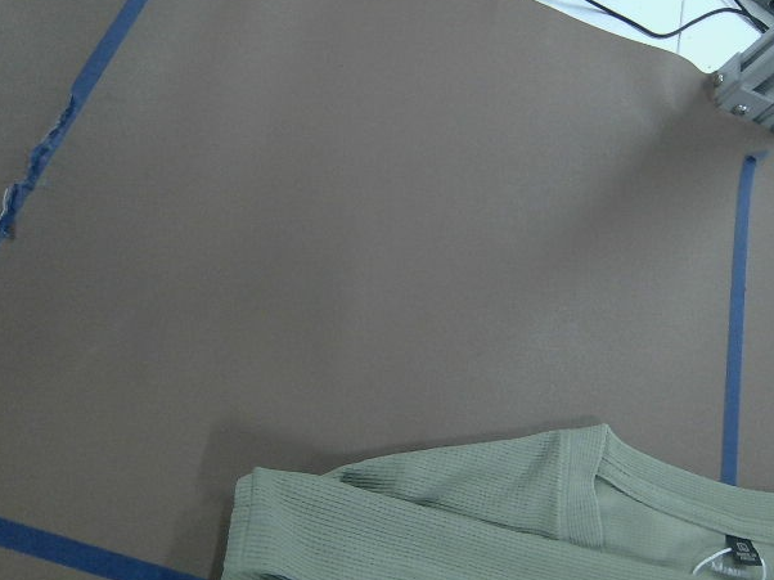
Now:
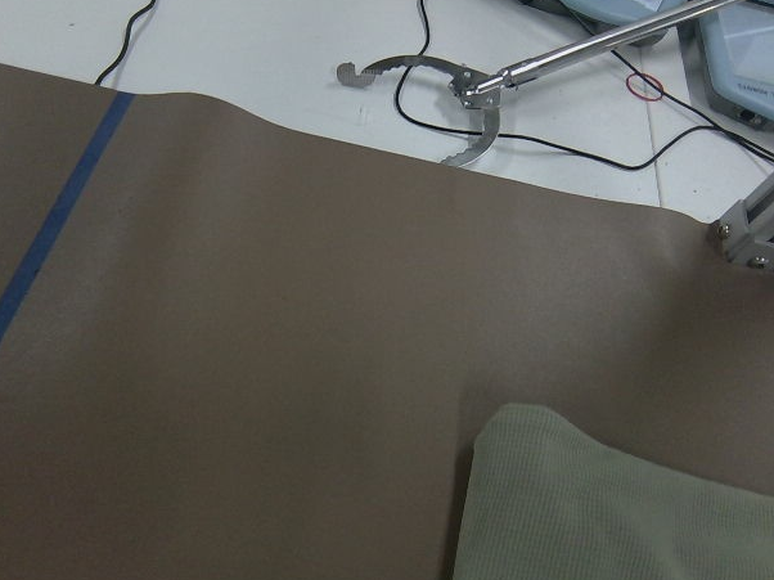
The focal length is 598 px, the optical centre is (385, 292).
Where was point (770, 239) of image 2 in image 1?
[755, 88]
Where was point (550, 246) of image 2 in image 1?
[569, 66]
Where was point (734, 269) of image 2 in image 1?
[720, 113]
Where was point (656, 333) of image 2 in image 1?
[641, 150]
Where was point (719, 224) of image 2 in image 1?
[716, 74]
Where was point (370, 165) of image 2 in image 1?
out of view
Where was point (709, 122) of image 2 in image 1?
[738, 6]
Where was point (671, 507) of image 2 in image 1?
[621, 273]
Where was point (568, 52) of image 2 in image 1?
out of view
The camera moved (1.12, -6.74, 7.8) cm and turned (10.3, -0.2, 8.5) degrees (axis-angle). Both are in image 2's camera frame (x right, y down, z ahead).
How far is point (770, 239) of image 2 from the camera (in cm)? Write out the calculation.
In image 1: (755, 88)
Lens distortion: small
Corrected for the turn = (755, 88) rotated by (-10.3, 0.2, -8.5) degrees = (714, 152)
Parallax in y = 152 - 239 = -87 px
Pixels from centre = 152 - 292 = -140 px
Depth = (focal length × move down - pixels from centre × move ahead) / parallax = (598 × (-6.74) - (-140) × 7.8) / (-87) = (-4030.52 - (-1092)) / (-87) = -2938.52 / (-87) = 33.8 cm
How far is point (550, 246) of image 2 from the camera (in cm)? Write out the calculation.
In image 1: (569, 66)
Lens distortion: small
Corrected for the turn = (569, 66) rotated by (-10.3, 0.2, -8.5) degrees = (536, 159)
Parallax in y = 159 - 246 = -87 px
Pixels from centre = 159 - 292 = -133 px
Depth = (focal length × move down - pixels from centre × move ahead) / parallax = (598 × (-6.74) - (-133) × 7.8) / (-87) = (-4030.52 - (-1037.4)) / (-87) = -2993.12 / (-87) = 34.4 cm
